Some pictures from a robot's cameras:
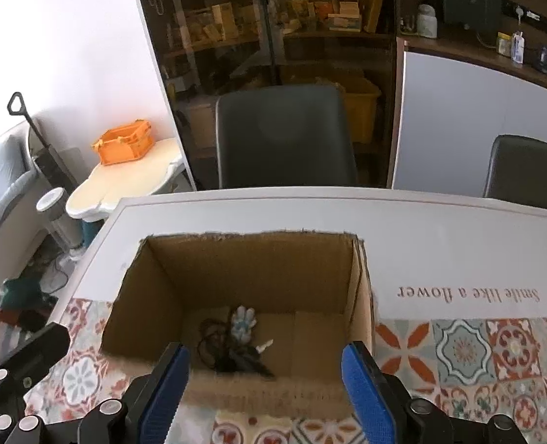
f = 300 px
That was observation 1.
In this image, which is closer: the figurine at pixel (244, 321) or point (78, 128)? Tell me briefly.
Closer: the figurine at pixel (244, 321)
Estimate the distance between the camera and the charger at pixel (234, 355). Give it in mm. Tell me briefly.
Estimated at 331 millimetres.
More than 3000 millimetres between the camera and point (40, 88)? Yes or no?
no
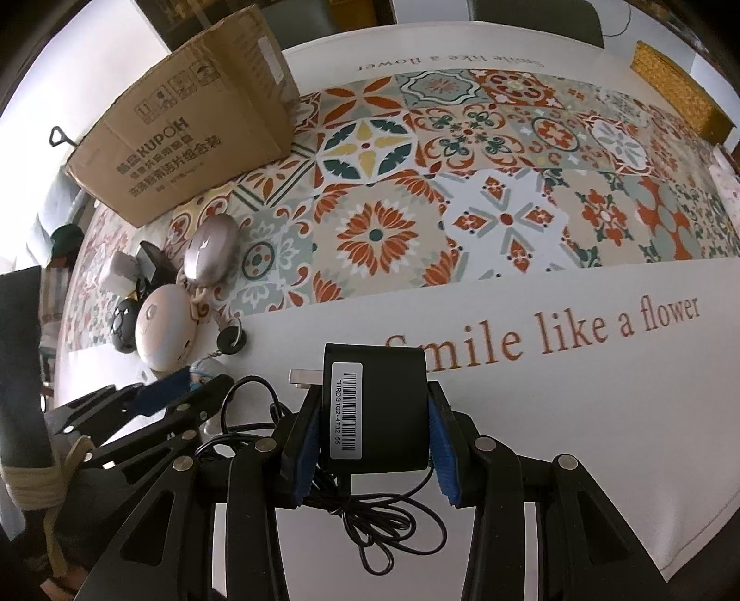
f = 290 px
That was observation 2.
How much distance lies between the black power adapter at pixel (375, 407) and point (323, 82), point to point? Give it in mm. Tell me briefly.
My estimate is 389 millimetres.
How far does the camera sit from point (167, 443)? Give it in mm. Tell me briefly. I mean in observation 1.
About 272 millimetres.
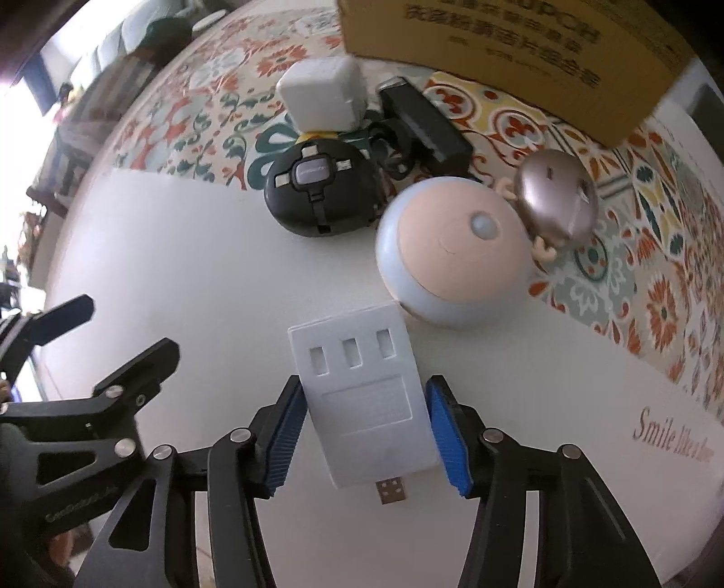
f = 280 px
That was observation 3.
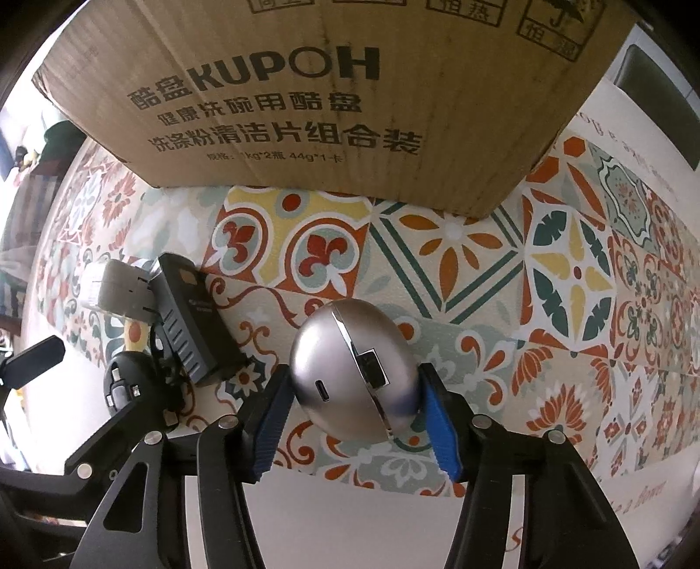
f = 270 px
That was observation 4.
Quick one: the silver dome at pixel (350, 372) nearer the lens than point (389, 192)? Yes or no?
yes
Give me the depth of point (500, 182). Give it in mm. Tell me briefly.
It's 93 millimetres away.
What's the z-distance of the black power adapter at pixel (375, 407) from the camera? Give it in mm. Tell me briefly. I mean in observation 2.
It's roughly 102 millimetres from the lens.
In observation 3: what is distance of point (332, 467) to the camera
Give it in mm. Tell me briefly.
It's 106 millimetres away.
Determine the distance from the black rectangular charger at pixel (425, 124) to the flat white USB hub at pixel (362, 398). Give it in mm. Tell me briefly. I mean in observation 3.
I get 133 millimetres.
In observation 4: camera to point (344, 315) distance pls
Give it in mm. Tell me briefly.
Roughly 103 millimetres.
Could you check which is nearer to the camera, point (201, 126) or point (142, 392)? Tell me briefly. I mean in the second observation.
Point (142, 392) is nearer.
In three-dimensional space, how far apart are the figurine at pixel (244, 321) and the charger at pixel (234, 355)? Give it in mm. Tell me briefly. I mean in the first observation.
I'd say 49 millimetres.
